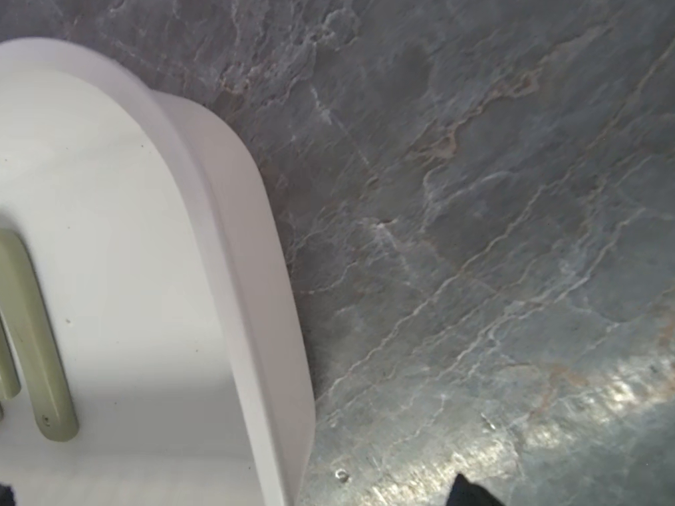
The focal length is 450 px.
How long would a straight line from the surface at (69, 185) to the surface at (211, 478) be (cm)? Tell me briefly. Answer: Best guess: 12.3 centimeters.
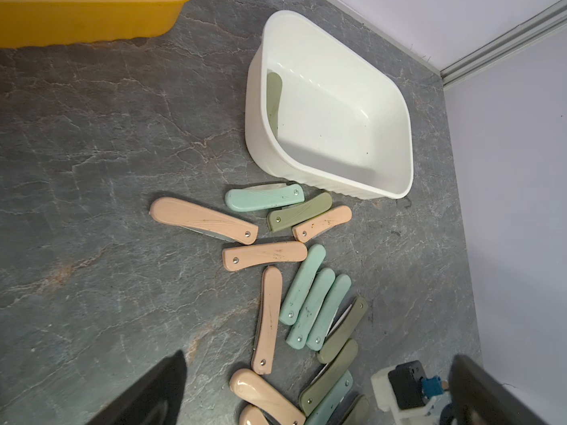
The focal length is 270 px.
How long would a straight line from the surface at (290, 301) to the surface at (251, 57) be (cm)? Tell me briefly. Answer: Best guess: 27.2 centimeters.
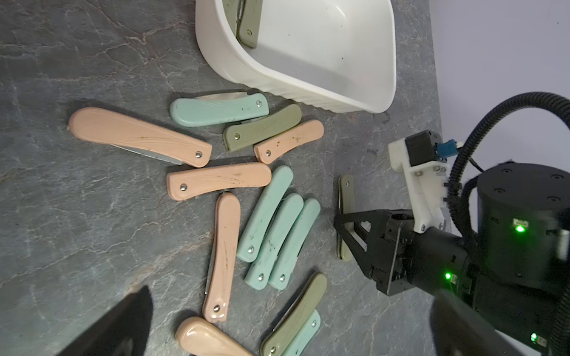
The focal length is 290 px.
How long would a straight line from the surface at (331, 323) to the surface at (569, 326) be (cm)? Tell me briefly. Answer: Best guess: 22.8 centimeters.
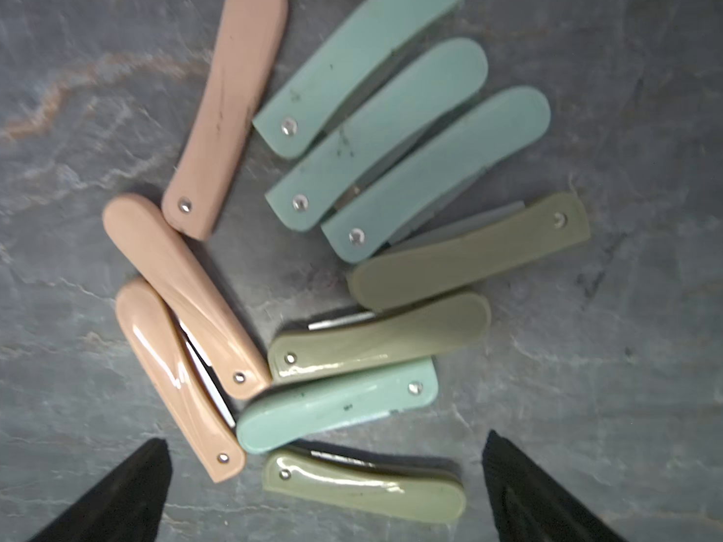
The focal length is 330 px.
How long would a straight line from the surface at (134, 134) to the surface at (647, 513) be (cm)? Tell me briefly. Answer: Best guess: 30.4 centimeters.
